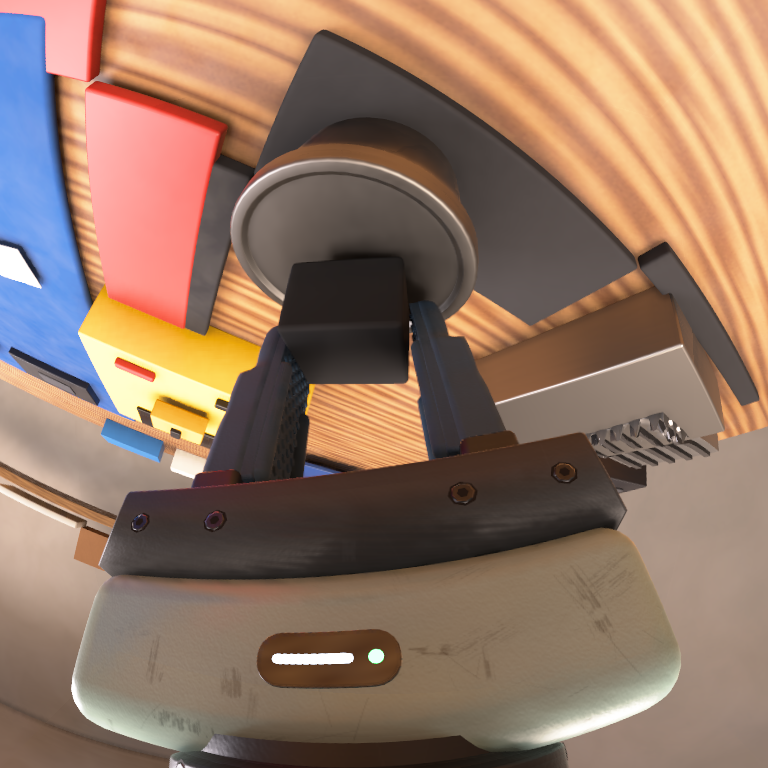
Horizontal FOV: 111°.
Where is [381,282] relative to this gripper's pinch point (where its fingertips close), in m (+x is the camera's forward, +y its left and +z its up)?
(-0.028, -0.010, 0.017)

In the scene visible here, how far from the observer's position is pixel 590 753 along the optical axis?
2.469 ft

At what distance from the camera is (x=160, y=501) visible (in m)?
0.068

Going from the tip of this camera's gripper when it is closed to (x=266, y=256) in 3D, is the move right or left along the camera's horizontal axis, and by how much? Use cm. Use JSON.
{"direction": "left", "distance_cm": 3.5}

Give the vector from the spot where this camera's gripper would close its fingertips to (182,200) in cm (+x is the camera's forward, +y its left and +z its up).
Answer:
(2.4, 9.7, 8.2)

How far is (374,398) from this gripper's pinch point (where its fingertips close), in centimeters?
25.2

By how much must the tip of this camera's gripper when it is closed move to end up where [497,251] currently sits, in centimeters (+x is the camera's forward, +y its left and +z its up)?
(3.0, -6.7, 5.0)

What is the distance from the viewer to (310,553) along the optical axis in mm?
56

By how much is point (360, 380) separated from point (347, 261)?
0.045 m

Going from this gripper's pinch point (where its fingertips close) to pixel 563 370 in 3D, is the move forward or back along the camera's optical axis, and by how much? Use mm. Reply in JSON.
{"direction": "forward", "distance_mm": 67}

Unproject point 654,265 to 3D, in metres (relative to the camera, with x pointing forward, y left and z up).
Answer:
(0.160, -0.136, 0.059)

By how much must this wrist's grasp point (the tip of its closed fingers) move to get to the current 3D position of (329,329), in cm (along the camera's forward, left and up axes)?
(-3.3, 0.6, 0.1)

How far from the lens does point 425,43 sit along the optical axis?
0.342 feet

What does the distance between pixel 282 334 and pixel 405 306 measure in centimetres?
4.3

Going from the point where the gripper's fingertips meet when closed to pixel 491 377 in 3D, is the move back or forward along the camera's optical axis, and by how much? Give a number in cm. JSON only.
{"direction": "forward", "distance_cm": 12.0}

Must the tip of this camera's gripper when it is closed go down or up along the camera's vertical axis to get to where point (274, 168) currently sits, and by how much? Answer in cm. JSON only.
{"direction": "up", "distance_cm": 5.0}

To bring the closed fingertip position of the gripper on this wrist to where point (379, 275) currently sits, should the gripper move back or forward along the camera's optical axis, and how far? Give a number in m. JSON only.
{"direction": "back", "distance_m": 0.027}

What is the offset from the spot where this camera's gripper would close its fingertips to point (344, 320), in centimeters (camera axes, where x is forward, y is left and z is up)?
(-3.4, 0.1, 0.4)

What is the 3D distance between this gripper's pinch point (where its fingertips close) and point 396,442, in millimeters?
385

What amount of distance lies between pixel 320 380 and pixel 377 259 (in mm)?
51
